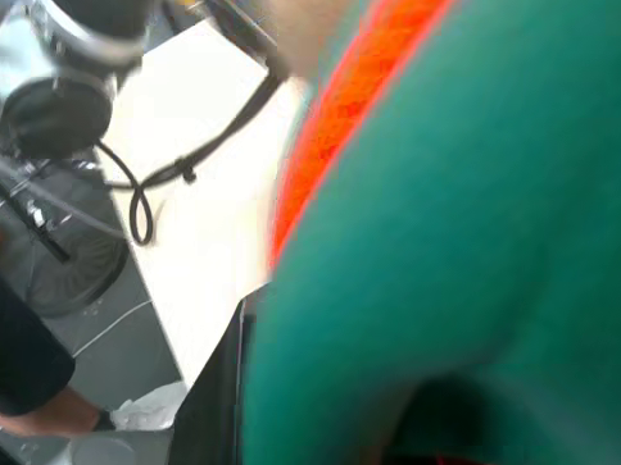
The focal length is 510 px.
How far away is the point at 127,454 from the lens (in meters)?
0.39

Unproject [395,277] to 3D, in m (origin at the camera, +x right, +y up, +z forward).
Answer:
(0.008, -0.004, 0.050)

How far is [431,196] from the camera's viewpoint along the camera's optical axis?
0.164 ft

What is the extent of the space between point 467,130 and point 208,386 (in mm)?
47

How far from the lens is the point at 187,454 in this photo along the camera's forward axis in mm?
62

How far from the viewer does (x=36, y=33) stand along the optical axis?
274mm

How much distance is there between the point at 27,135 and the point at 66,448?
9.97 inches

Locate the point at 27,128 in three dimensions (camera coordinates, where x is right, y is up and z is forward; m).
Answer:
(-0.166, 0.061, 0.286)

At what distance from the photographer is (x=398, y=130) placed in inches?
1.98

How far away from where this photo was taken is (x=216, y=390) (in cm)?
6.7

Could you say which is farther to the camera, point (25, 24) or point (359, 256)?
point (25, 24)

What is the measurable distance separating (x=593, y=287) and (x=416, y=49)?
0.098 feet

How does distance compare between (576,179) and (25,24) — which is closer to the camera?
(576,179)

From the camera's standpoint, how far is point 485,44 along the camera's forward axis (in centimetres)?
4.9

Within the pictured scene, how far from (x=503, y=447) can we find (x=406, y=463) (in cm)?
1.2

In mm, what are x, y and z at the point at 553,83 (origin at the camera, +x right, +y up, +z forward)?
(23, 14, 50)

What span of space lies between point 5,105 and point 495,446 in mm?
309

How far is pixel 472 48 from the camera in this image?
0.161 ft

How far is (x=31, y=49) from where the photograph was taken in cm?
27.6
